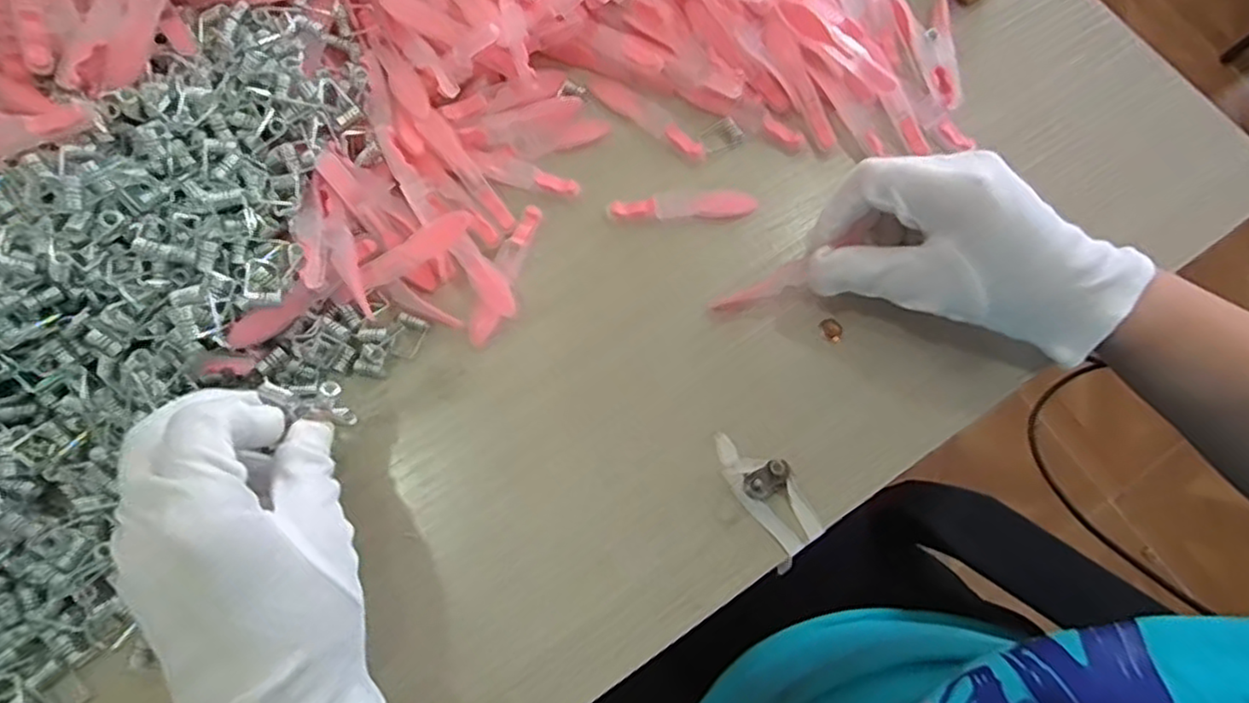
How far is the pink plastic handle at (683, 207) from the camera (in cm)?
35.1
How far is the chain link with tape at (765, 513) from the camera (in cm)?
31.1
